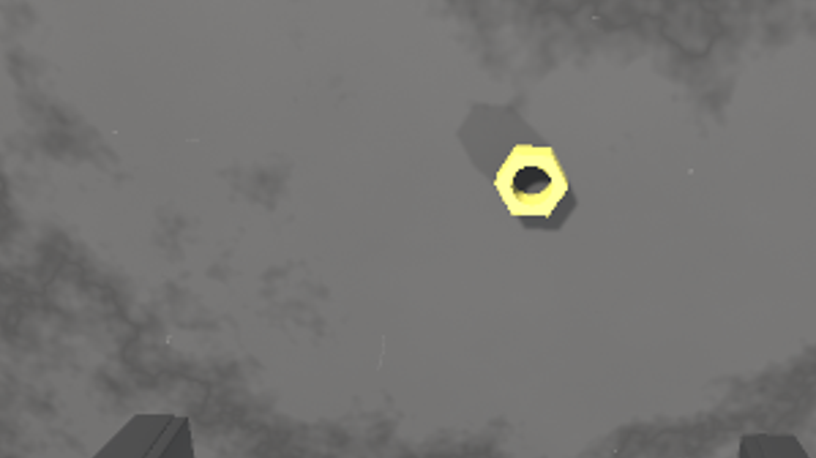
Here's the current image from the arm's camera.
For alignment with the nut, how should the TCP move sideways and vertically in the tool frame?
10 mm to the right, then 14 mm up.
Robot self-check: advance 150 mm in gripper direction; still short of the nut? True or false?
False.
